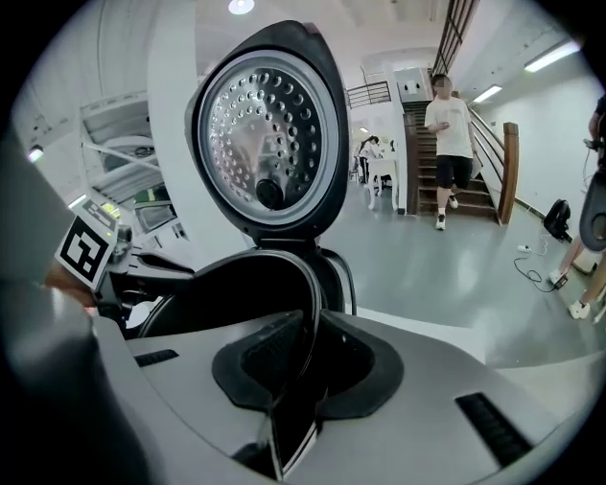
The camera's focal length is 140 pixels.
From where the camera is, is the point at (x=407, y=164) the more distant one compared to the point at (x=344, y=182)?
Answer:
Yes
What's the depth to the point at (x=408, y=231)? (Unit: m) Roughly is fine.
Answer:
Looks like 1.4 m.
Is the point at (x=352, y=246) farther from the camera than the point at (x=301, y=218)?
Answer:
Yes
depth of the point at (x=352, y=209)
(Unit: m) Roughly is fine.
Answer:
Close to 2.4 m.
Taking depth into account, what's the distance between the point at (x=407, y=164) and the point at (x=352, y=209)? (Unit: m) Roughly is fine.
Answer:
The distance is about 1.2 m.
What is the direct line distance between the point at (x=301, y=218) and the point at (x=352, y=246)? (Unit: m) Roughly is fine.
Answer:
~1.5 m
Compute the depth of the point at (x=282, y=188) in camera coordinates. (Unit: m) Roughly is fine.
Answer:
Its depth is about 0.2 m.
